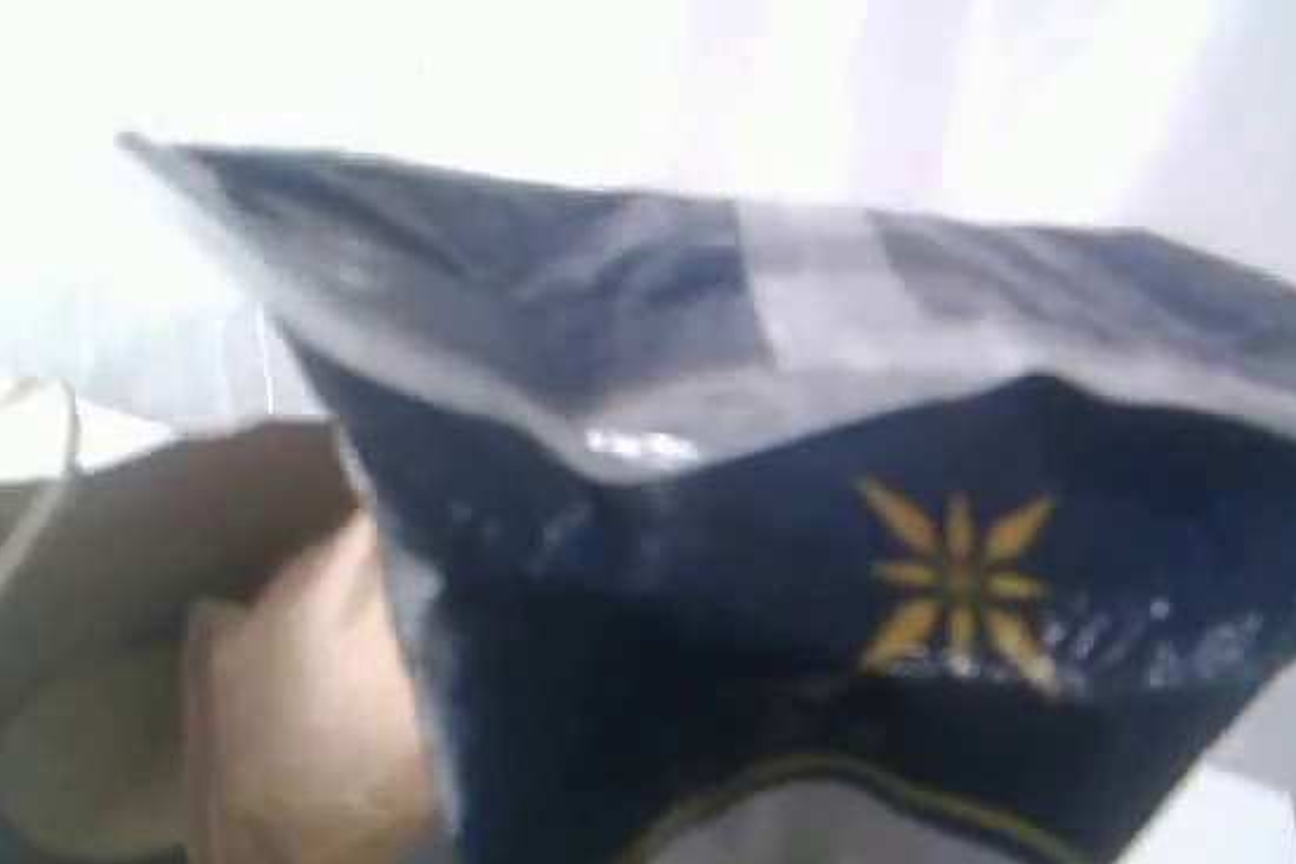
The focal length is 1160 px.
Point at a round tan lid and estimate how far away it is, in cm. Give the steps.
Pixel: (71, 754)
Edges: (85, 668), (93, 857)
Apparent size = sqrt((93 - 85)^2 + (857 - 668)^2) = 189 px
Physical size: about 6.2 cm
Distance = focal length * physical size / apparent size = 1160 * 6.2 / 189 = 38.1 cm
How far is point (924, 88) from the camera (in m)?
0.612
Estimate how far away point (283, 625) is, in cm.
41.0
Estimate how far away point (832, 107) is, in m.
0.639
